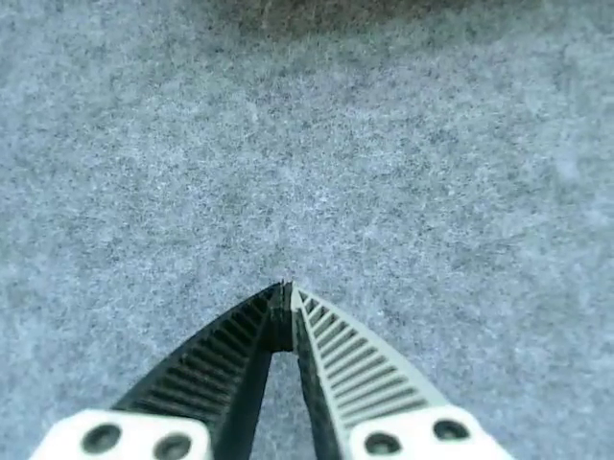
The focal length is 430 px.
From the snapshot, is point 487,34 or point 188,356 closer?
point 188,356

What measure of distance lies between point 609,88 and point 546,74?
0.019 metres

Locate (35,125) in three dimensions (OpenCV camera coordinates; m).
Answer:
(-0.091, -0.035, 0.146)

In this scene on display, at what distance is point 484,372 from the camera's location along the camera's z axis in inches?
5.03

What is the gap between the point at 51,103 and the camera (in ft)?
0.479

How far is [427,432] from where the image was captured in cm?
7.2

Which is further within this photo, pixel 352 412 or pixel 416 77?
pixel 416 77

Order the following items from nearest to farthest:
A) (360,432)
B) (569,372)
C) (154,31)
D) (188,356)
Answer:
(360,432), (188,356), (569,372), (154,31)

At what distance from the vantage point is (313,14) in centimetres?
14.2

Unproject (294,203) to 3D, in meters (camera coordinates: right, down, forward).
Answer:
(-0.004, -0.008, 0.137)

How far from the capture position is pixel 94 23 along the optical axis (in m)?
0.148

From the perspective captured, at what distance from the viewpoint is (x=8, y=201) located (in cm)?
14.4

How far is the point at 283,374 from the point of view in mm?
133

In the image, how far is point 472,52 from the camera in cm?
13.7

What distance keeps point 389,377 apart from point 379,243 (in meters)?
0.052

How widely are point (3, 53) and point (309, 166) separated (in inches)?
4.53

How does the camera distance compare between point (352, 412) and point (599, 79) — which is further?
point (599, 79)

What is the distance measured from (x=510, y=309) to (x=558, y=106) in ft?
0.208

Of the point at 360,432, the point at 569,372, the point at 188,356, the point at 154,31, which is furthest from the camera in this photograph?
the point at 154,31

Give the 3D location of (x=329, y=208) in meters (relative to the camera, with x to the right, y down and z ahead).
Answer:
(0.007, -0.007, 0.136)

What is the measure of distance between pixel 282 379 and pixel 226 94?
93 mm

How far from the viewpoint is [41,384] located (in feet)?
0.448

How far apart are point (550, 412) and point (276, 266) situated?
0.090 m
